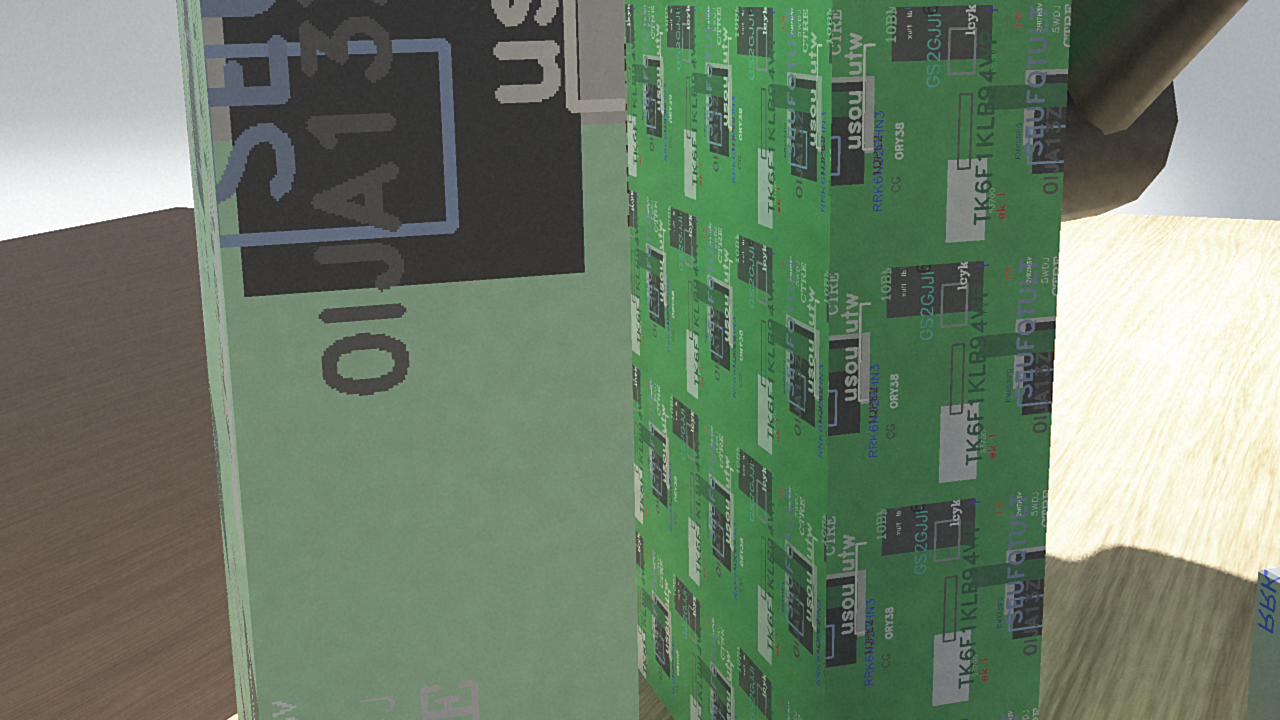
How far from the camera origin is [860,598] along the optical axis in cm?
33.5

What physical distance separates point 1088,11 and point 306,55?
40.0 centimetres

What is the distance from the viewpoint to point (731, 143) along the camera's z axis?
0.364m

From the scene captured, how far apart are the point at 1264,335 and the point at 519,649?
810 millimetres

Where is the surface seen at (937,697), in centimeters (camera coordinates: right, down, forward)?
(6.7, 7.6, 34.6)

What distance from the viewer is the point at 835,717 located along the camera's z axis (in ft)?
1.114

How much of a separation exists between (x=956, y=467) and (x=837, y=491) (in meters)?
0.028

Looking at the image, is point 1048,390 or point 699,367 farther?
point 699,367

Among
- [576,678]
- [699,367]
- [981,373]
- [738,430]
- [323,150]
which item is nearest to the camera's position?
[323,150]

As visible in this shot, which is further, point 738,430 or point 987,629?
point 738,430

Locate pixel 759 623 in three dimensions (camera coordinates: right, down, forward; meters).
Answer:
(0.029, 0.064, 0.374)

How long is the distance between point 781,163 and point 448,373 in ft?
0.495

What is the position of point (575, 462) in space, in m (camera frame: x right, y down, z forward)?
(-0.009, 0.014, 0.211)

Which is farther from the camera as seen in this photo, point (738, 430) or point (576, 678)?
point (738, 430)

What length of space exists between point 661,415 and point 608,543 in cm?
22.4

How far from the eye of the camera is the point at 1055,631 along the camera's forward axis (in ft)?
1.672

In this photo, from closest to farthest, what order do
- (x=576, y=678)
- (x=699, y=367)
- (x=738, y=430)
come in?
(x=576, y=678), (x=738, y=430), (x=699, y=367)

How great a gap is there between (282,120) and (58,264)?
530.1 cm

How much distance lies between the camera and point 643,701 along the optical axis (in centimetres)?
46.5

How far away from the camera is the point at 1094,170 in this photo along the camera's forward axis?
22.23 inches

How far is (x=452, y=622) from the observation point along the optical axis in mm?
211

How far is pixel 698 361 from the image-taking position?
40.2 cm

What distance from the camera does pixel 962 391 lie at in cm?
33.1
